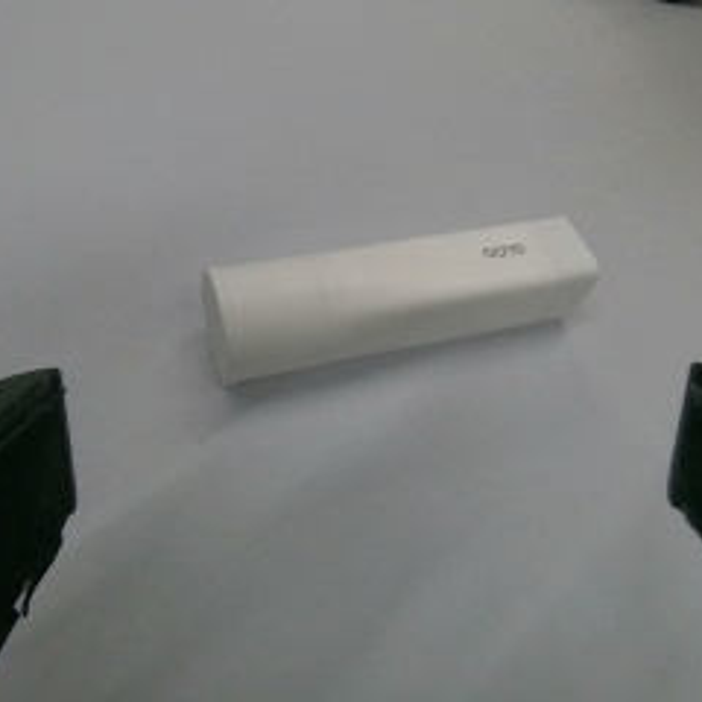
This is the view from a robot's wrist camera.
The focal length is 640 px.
* **the small white rectangular plastic stick real width:** 2.4 cm
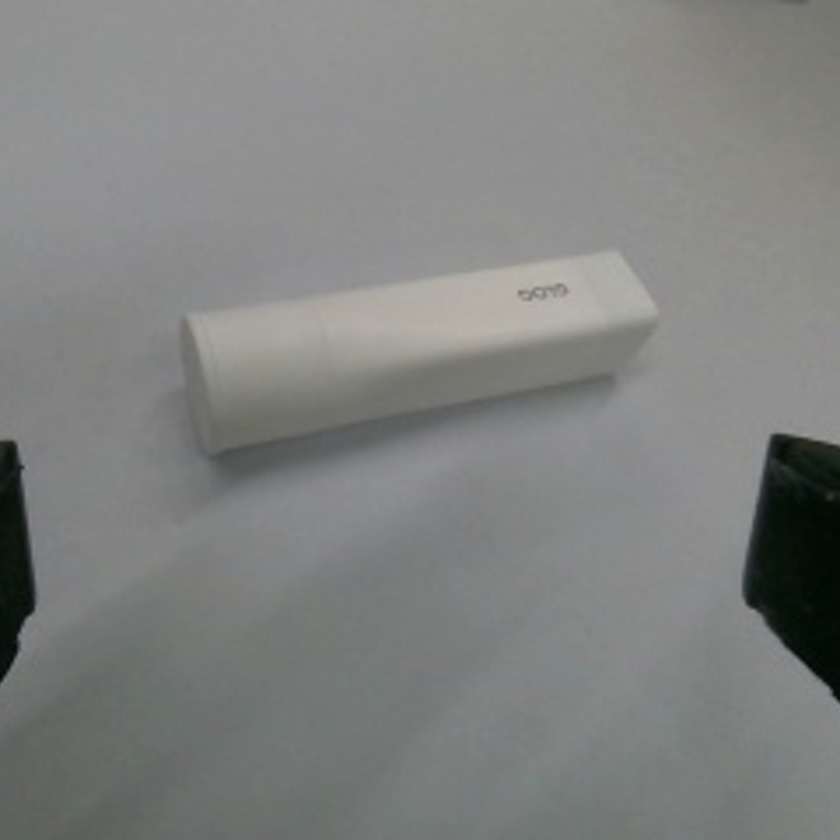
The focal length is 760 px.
* **the short white capped tube real width:** 2.4 cm
